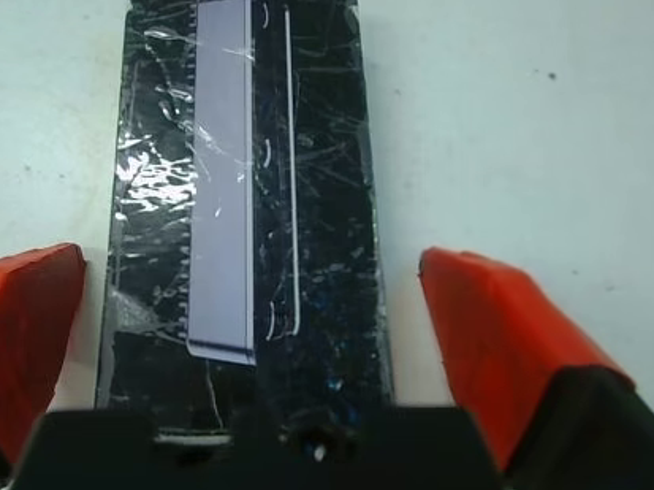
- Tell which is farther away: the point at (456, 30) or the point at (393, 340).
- the point at (456, 30)
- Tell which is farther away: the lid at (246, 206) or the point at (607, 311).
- the point at (607, 311)
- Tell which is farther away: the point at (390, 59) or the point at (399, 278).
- the point at (390, 59)
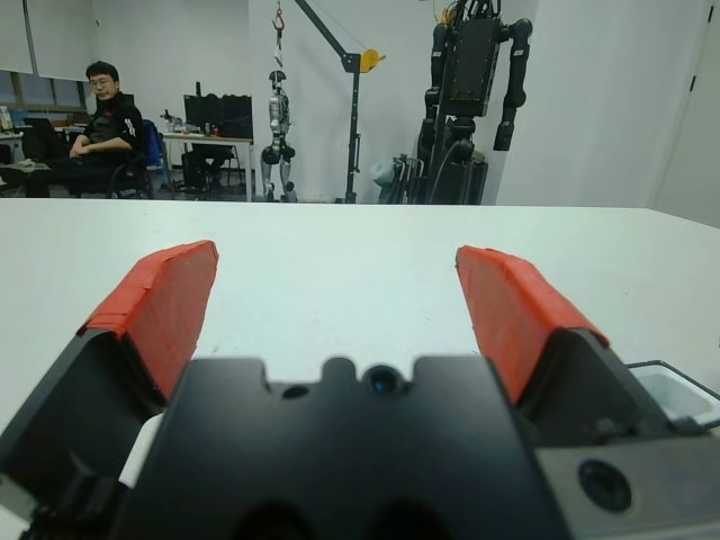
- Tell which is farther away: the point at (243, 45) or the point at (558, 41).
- the point at (243, 45)
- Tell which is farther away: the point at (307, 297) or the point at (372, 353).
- the point at (307, 297)
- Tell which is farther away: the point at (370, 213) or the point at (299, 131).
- the point at (299, 131)
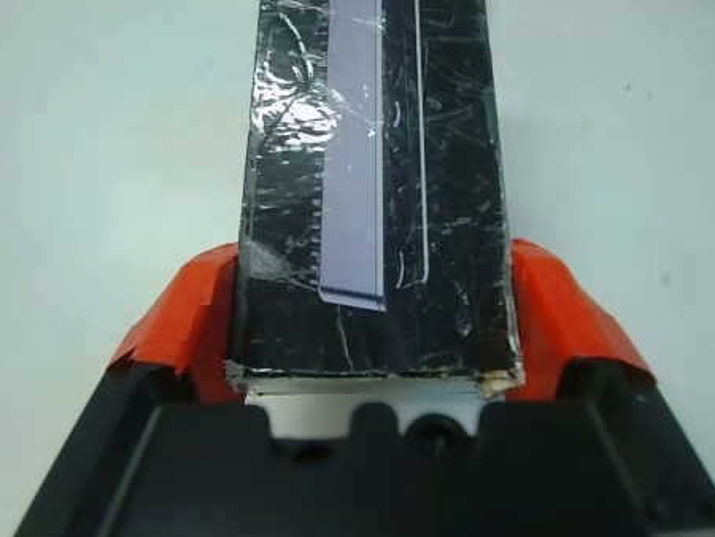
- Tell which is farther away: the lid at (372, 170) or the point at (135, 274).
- the point at (135, 274)
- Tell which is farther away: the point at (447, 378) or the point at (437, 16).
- the point at (437, 16)
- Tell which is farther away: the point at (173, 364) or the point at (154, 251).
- the point at (154, 251)
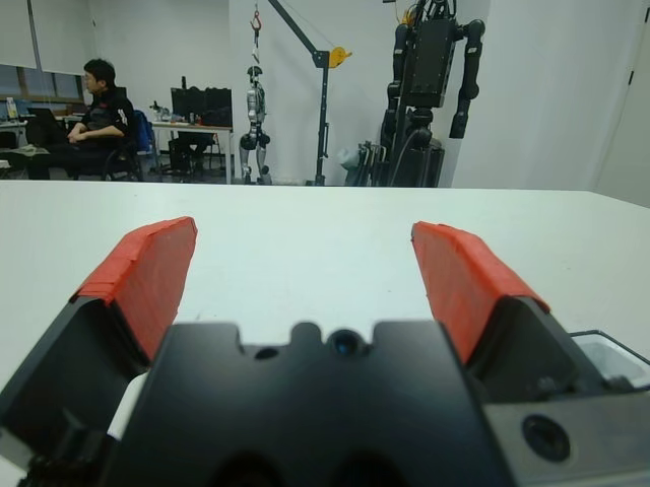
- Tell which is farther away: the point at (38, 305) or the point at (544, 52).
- the point at (544, 52)
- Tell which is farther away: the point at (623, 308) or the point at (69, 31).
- the point at (69, 31)
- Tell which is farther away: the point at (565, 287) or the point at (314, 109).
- the point at (314, 109)
